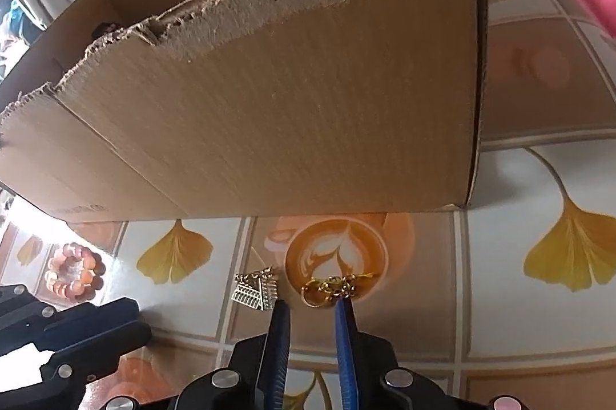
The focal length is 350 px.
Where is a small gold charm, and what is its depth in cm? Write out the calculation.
Position in the image: (257, 288)
Opposite edges: (254, 271), (254, 308)
Apparent size = 308 − 271 = 37 px
Actual size ≈ 1.7 cm
Distance from the camera = focal length × actual size / apparent size = 350 × 1.7 / 37 = 16.1 cm
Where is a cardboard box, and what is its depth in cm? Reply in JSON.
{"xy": [321, 81], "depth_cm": 8.8}
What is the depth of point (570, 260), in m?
0.111
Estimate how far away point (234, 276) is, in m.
0.160
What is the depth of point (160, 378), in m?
0.146
